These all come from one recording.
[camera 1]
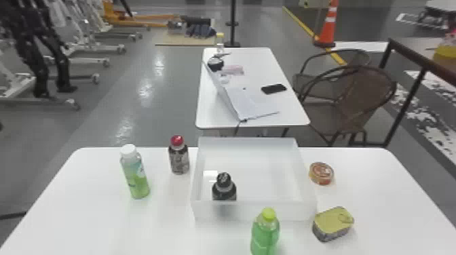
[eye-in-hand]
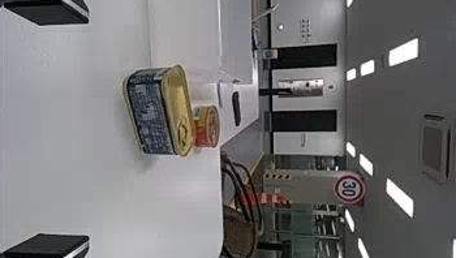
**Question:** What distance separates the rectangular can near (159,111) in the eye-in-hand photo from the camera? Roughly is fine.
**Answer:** 310 mm

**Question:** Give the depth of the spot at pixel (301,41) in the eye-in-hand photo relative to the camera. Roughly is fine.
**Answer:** 7726 mm

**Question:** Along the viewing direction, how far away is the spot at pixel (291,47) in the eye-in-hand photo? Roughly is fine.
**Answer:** 7717 mm

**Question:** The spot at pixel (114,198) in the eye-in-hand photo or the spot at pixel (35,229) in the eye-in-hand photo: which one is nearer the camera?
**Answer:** The spot at pixel (35,229) in the eye-in-hand photo

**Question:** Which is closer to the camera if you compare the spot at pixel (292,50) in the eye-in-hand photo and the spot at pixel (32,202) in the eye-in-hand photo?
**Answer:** The spot at pixel (32,202) in the eye-in-hand photo

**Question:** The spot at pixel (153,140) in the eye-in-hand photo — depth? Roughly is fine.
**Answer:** 331 mm

